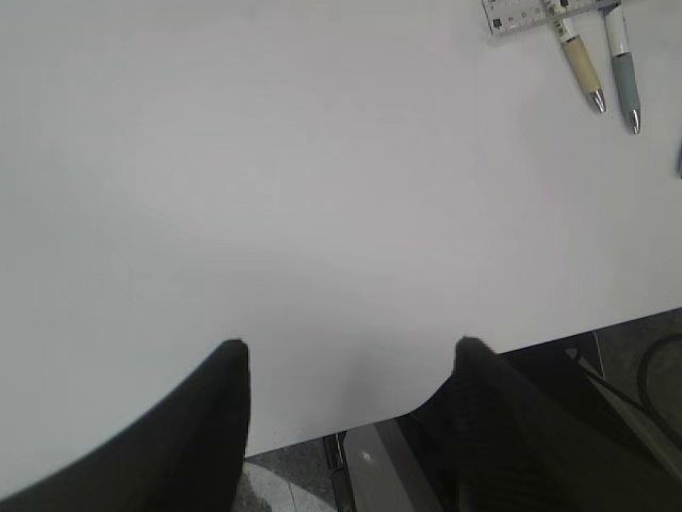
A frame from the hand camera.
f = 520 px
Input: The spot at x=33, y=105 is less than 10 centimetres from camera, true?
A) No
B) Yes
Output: A)
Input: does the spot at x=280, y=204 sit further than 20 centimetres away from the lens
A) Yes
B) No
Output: A)
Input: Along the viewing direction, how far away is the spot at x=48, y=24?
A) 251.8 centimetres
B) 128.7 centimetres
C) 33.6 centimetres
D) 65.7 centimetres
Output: C)
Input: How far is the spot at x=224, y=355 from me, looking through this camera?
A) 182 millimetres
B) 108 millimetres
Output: B)
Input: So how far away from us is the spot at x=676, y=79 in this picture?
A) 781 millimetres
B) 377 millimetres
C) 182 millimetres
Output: B)
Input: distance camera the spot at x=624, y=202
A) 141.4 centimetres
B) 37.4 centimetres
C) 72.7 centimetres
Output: B)
